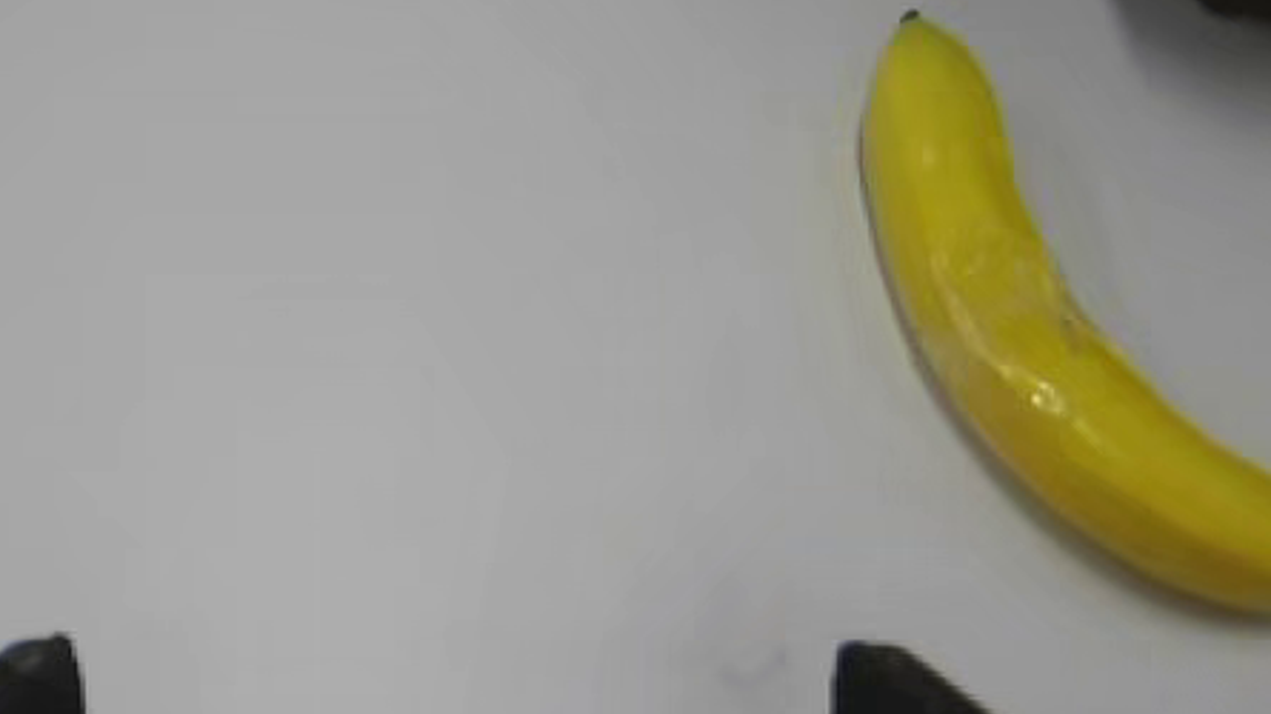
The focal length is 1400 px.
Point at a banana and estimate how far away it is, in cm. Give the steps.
Location: (1032, 375)
Edge pixels: (868, 109), (1262, 613)
Size in the image = sqrt((1262 - 868)**2 + (613 - 109)**2) = 640 px
Physical size ~ 16.6 cm
Depth = focal length * physical size / size in the image = 1400 * 16.6 / 640 = 36.3 cm
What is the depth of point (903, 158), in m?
0.389
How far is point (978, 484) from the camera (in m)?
0.383
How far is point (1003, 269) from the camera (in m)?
0.367
